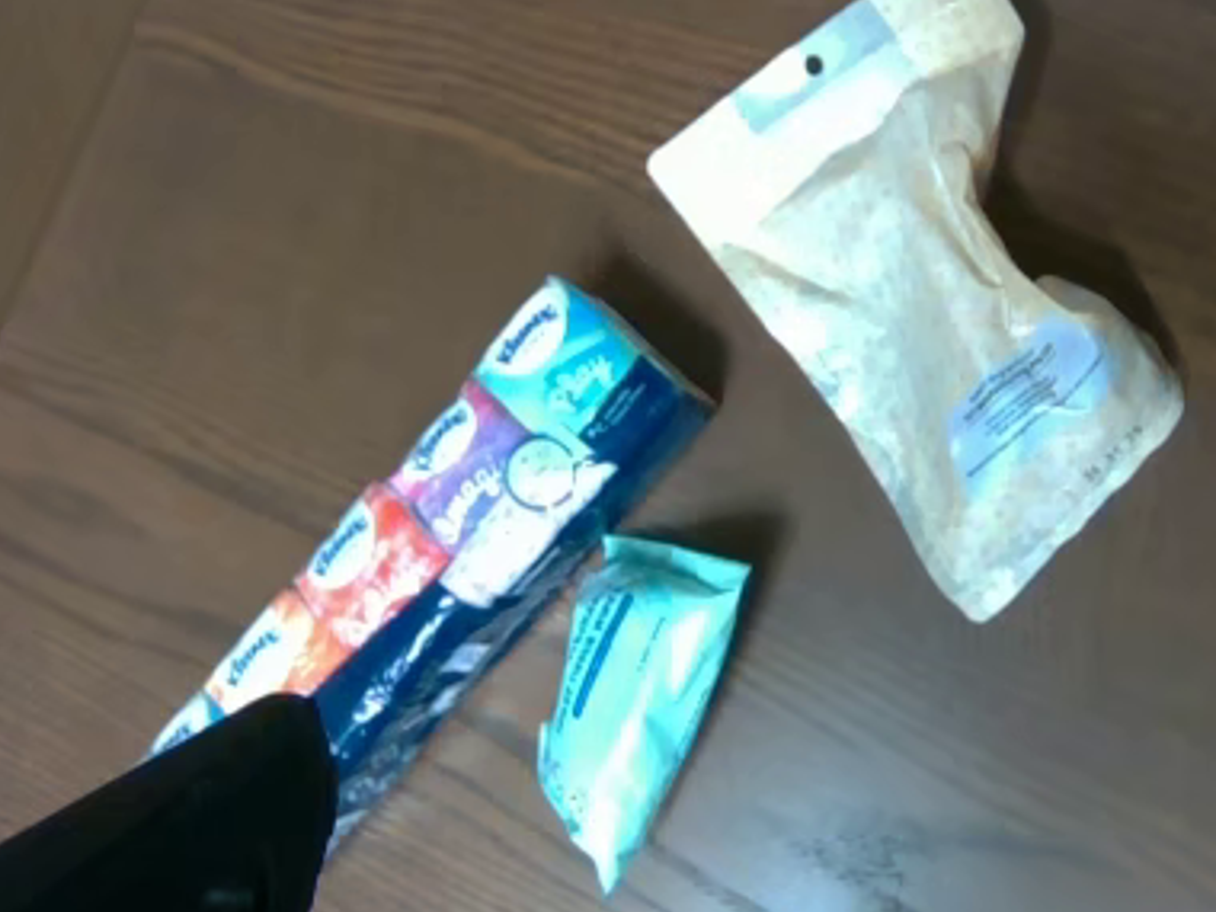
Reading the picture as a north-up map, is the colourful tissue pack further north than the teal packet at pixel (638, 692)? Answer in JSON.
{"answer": "yes"}

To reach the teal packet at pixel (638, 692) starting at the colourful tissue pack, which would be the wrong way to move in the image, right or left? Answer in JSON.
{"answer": "left"}

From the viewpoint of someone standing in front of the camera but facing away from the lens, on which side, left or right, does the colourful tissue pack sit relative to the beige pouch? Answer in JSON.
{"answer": "left"}

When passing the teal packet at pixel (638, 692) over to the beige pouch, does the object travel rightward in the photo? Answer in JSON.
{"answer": "yes"}

